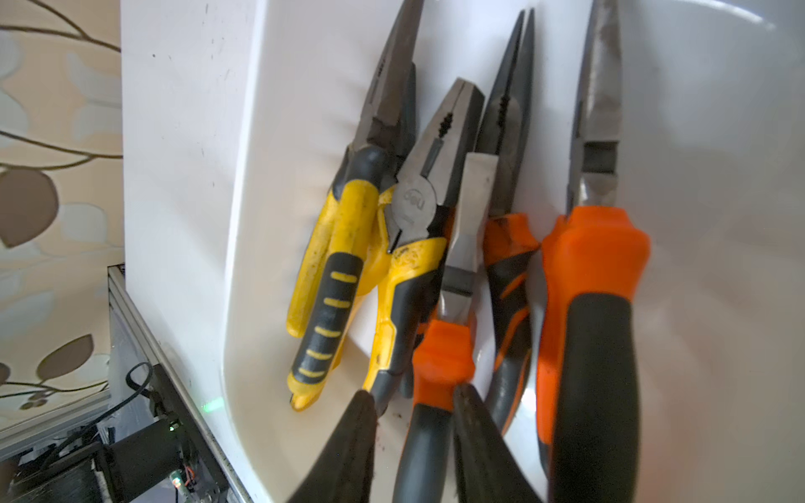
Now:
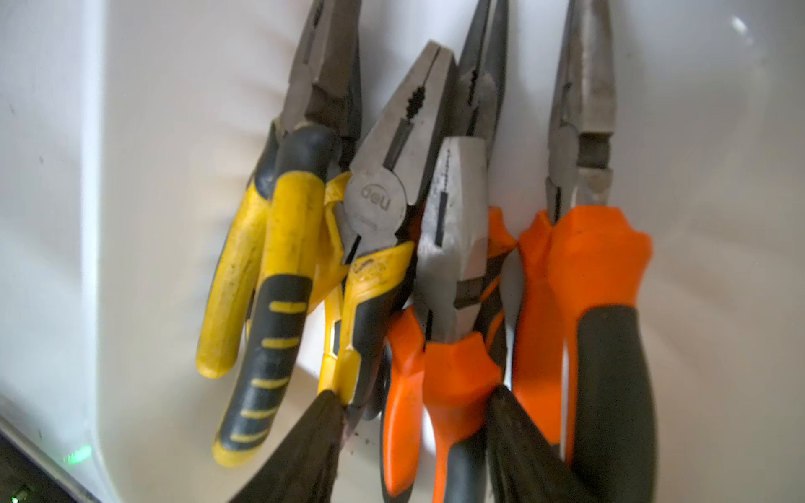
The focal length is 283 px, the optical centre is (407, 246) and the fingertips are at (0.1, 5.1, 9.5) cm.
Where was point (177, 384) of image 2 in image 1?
[272, 339]
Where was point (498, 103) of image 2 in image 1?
[523, 122]
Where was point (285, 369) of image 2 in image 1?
[338, 324]
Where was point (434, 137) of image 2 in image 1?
[459, 152]
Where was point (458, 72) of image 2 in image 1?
[488, 99]
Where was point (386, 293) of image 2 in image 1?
[418, 277]
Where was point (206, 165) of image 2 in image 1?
[302, 178]
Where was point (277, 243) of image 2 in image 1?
[340, 230]
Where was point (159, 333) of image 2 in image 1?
[264, 302]
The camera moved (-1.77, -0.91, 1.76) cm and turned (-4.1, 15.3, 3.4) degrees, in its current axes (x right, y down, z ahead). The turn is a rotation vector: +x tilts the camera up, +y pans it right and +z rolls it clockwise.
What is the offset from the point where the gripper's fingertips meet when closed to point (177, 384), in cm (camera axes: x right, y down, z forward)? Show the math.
Match in image 1: (272, 339)
Lens distortion: small
Corrected for the turn = (272, 339) rotated by (4.1, -15.3, -3.4) degrees = (175, 343)
Disparity in y = 343 - 384 = -41 px
Pixels from centre = 343 - 246 = 97 px
Depth = (focal length * move down - pixels from centre * move ahead) / disparity = (283 * (-0.91) - 97 * 1.76) / (-41) = (-257.53 - 170.72) / (-41) = -428.25 / (-41) = 10.4 cm
Right of the camera ≈ -8.5 cm
Down from the camera ≈ 4.8 cm
From the fingertips = (right, down, depth) - fingertips = (-8.5, 4.8, 10.4) - (0.1, 5.1, 9.5) = (-8.6, -0.3, 0.9) cm
Is that point where the fingertips would close? no
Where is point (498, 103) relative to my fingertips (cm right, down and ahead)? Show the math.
Match in image 1: (523, 122)
Lens distortion: small
Corrected for the turn = (523, 122) rotated by (4.1, -15.3, -3.4) degrees = (436, 102)
Disparity in x = 436 - 498 = -62 px
Pixels from centre = 436 - 407 = 29 px
Depth = (focal length * move right - pixels from centre * move ahead) / disparity = (283 * (-1.77) - 29 * 1.76) / (-62) = (-500.91 - 51.04) / (-62) = -551.95 / (-62) = 8.9 cm
Right of the camera ≈ 2.9 cm
Down from the camera ≈ -4.2 cm
From the fingertips = (right, down, depth) - fingertips = (2.9, -4.2, 8.9) - (0.1, 5.1, 9.5) = (2.8, -9.3, -0.6) cm
Is that point where the fingertips would close? no
